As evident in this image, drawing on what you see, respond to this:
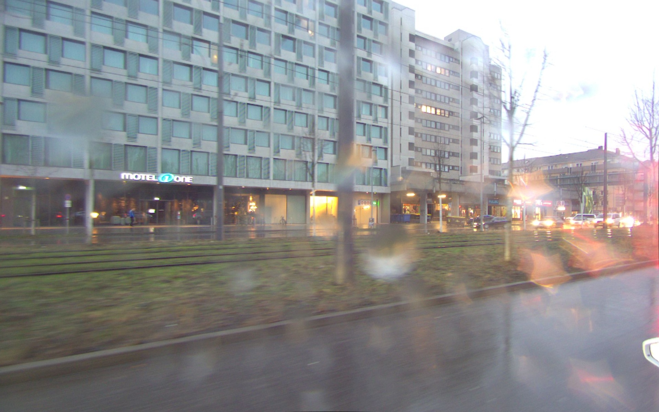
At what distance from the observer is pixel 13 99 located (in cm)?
2768

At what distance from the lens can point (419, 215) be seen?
172 feet

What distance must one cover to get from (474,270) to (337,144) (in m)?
4.00

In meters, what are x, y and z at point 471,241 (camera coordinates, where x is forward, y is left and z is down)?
(14.20, -5.87, 1.31)

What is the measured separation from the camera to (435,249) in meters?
11.2

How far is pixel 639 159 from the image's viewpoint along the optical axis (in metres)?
14.2

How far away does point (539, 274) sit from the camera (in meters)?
7.09

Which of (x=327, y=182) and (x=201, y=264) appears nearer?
(x=327, y=182)

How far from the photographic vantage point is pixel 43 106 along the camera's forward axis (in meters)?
28.7

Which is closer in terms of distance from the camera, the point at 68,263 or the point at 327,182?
the point at 327,182

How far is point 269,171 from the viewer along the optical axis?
38647mm

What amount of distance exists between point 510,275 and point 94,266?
8759mm

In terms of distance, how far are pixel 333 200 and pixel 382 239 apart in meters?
8.33

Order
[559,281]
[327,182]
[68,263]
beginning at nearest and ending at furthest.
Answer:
[327,182], [559,281], [68,263]

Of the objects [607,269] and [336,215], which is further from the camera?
[607,269]

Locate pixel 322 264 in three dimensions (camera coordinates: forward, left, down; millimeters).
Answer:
(8167, 239, 1294)

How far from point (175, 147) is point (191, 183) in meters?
4.24

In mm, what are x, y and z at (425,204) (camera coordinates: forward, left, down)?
(51691, -14215, -554)

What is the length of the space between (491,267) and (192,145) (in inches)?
1304

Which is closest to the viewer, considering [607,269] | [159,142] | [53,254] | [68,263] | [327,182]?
[327,182]

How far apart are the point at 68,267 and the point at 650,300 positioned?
14106 millimetres

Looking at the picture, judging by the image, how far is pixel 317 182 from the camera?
137 ft

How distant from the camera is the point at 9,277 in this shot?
6014mm
